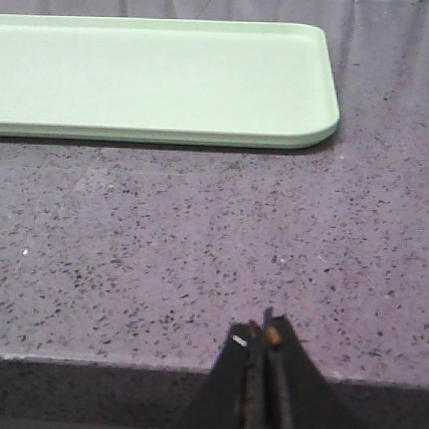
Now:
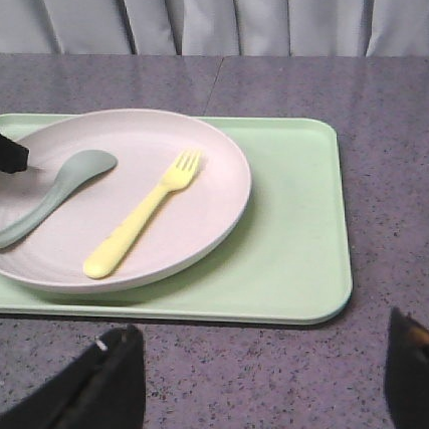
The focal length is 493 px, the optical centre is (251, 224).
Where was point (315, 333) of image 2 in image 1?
[302, 157]
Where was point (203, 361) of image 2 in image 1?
[180, 172]
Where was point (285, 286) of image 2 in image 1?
[270, 126]
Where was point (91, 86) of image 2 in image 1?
[78, 10]
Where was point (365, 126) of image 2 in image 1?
[354, 38]
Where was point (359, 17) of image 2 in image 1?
out of view
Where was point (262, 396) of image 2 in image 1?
[243, 194]
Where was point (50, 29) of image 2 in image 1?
out of view
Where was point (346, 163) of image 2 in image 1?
[334, 58]
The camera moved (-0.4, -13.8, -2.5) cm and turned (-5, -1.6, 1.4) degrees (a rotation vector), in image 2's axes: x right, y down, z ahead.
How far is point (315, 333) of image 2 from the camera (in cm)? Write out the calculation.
Same point in image 1: (302, 157)
Lens distortion: small
Corrected for the turn = (302, 157) rotated by (5, 1.6, -1.4) degrees = (315, 111)
Shift in y = 111 − 333 = -222 px
Pixels from centre = 111 − 224 = -113 px
Depth = (focal length × move down − pixels from centre × move ahead) ÷ shift = (493 × (-13.8) − (-113) × (-2.5)) ÷ (-222) = (-6803.4 − 282.5) ÷ (-222) = -7085.9 ÷ (-222) = 31.9 cm
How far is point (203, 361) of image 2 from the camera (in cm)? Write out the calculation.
Same point in image 1: (180, 172)
Lens distortion: small
Corrected for the turn = (180, 172) rotated by (5, 1.6, -1.4) degrees = (191, 130)
Shift in y = 130 − 361 = -231 px
Pixels from centre = 130 − 224 = -94 px
Depth = (focal length × move down − pixels from centre × move ahead) ÷ shift = (493 × (-13.8) − (-94) × (-2.5)) ÷ (-231) = (-6803.4 − 235) ÷ (-231) = -7038.4 ÷ (-231) = 30.5 cm
